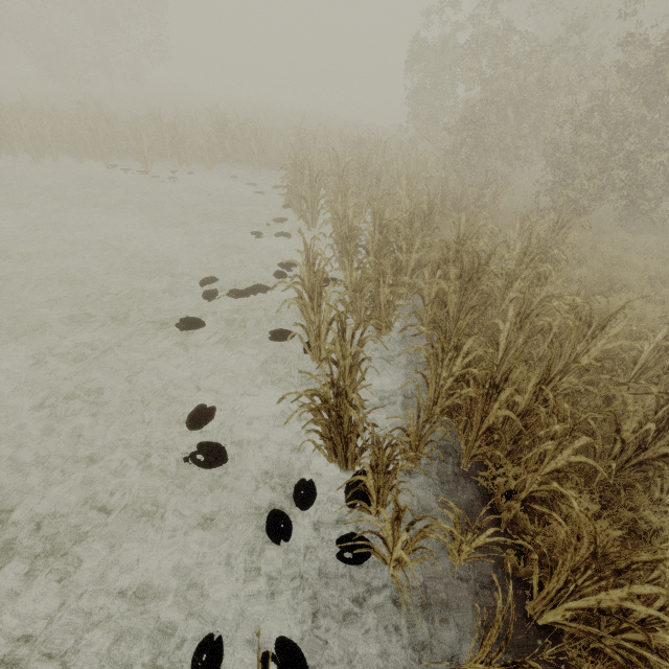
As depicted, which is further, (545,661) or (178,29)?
(178,29)

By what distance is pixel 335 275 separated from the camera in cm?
836

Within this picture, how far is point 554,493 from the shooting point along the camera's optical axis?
11.5 ft

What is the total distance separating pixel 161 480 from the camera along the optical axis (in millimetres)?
4281

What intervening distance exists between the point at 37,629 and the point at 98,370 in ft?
11.5

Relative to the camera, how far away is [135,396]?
17.3 feet

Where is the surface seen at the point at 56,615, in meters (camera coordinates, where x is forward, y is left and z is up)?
(3.24, 2.69, -2.72)

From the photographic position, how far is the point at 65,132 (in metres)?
13.0

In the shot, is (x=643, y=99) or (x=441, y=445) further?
(x=643, y=99)

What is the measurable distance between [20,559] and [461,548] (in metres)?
4.58

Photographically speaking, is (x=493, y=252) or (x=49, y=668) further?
(x=493, y=252)

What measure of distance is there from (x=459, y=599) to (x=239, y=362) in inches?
176

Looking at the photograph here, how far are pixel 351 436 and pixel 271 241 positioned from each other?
7323 mm

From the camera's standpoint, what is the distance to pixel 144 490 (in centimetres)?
418

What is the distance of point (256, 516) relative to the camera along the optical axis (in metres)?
3.95

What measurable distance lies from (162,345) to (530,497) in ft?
20.3

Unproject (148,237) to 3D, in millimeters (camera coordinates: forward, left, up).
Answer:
(9445, 5239, 2730)

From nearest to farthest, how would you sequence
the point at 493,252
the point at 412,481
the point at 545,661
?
the point at 545,661 < the point at 412,481 < the point at 493,252

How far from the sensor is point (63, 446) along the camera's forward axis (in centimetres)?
456

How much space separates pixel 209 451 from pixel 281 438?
3.25 feet

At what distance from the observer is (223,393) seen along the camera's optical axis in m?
5.40

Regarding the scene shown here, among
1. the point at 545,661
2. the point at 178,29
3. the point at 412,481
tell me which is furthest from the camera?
the point at 178,29

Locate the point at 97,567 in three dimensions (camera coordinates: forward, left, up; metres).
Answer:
(3.55, 2.51, -2.47)
